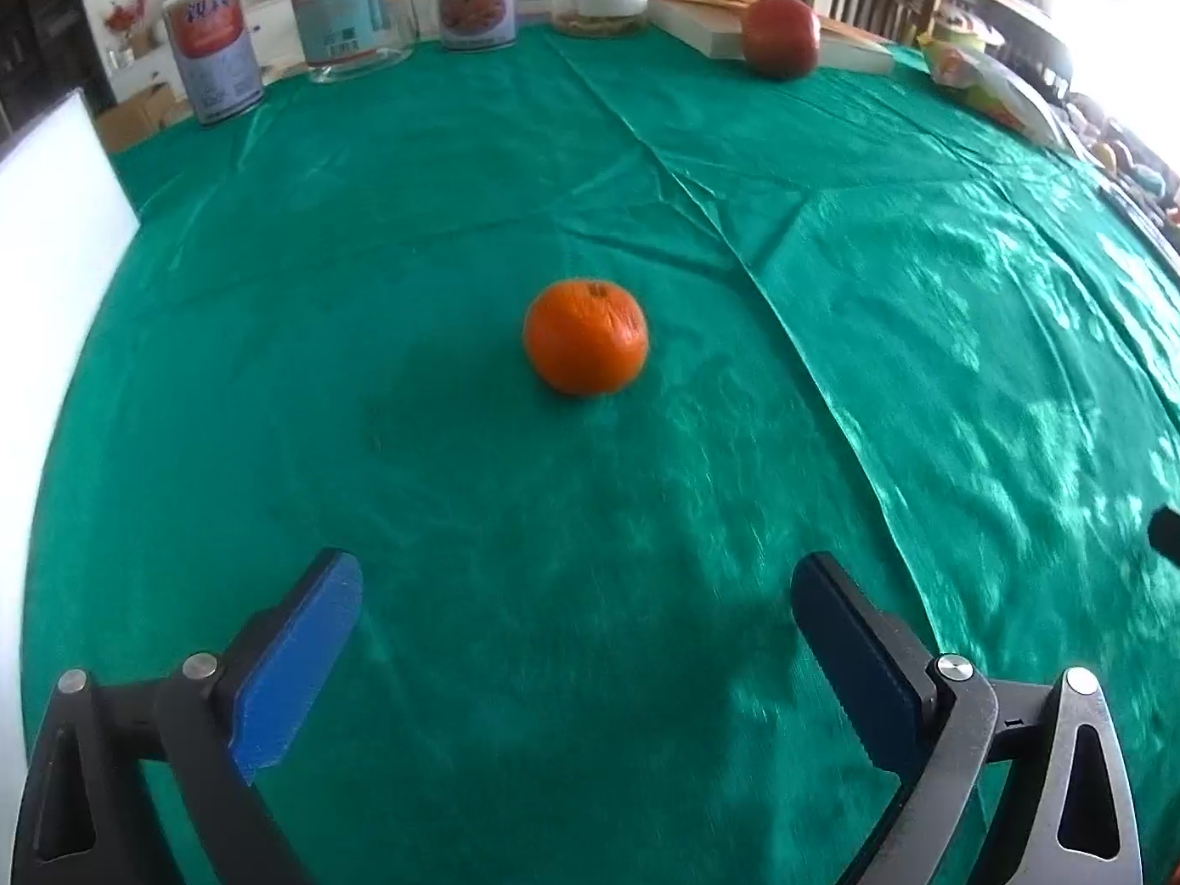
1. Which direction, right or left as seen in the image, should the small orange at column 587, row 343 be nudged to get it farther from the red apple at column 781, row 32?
left
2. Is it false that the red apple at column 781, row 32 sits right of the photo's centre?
no
